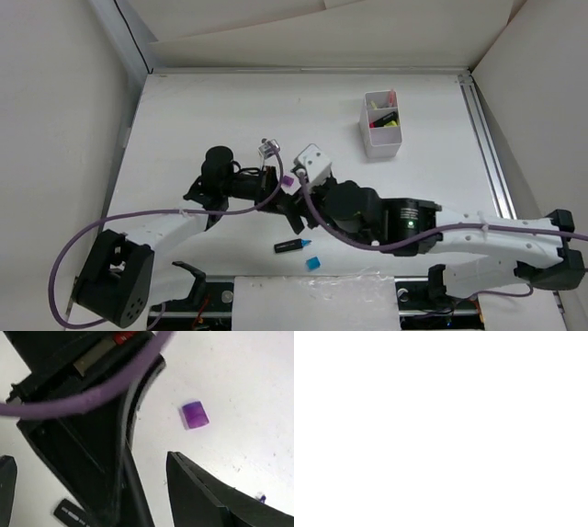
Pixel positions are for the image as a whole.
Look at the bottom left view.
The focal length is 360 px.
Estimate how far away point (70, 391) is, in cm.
21.2
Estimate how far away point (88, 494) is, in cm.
22.1
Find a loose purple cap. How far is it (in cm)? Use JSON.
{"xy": [192, 415], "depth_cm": 45.2}
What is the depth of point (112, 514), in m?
0.219
